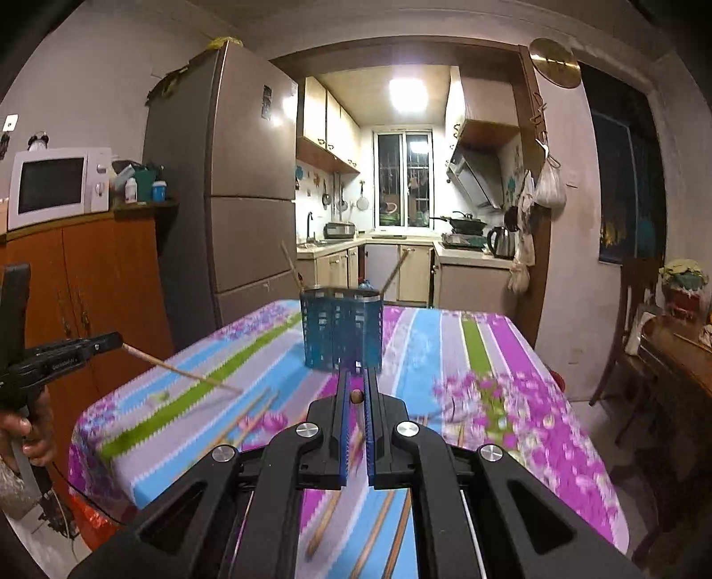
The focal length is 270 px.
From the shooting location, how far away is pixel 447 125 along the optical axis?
2319mm

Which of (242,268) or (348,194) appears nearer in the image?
(242,268)

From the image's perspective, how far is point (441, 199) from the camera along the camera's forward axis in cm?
321.9

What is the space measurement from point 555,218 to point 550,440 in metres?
1.277

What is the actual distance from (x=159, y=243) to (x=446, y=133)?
10.450 feet

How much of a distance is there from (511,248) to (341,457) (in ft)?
5.954

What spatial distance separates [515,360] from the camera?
48.7 centimetres

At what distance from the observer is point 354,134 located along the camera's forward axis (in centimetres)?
287.3

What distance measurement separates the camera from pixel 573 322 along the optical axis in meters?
1.177

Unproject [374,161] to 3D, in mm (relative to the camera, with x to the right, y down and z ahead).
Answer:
(266, -1878, 3260)

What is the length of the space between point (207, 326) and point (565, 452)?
112.6 cm

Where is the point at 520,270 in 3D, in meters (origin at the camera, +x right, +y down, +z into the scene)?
(0.901, -0.180, 1.285)

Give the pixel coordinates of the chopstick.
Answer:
(176, 370)

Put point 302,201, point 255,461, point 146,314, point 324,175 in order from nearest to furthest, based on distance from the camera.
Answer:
1. point 255,461
2. point 146,314
3. point 302,201
4. point 324,175

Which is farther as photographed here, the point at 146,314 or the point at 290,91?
the point at 290,91

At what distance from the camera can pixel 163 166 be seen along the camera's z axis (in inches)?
34.18

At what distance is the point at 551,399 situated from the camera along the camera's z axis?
1.117ft

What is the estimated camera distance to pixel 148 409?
33.1 centimetres
